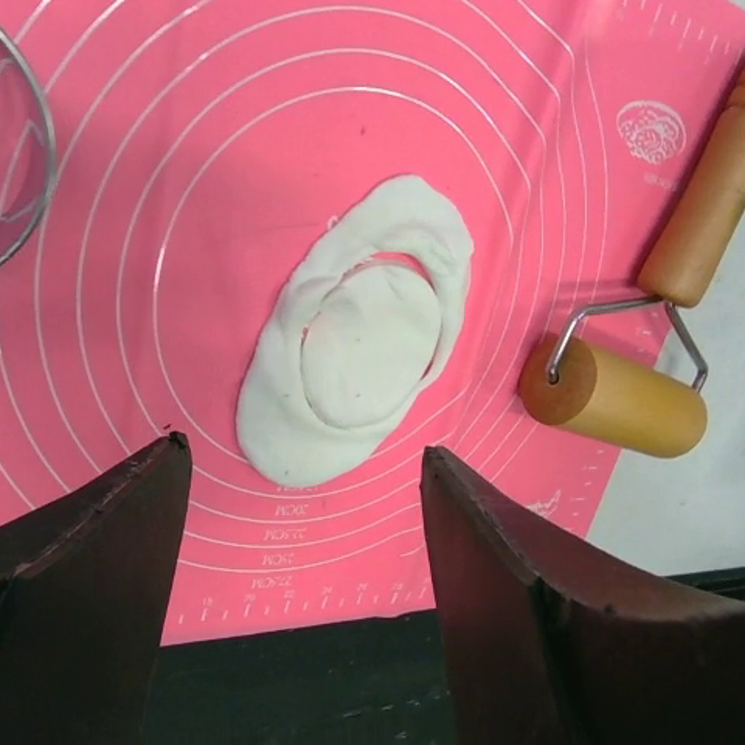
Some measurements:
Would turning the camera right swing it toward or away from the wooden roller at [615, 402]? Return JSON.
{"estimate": "toward"}
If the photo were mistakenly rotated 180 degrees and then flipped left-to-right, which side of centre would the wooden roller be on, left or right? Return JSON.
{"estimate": "right"}
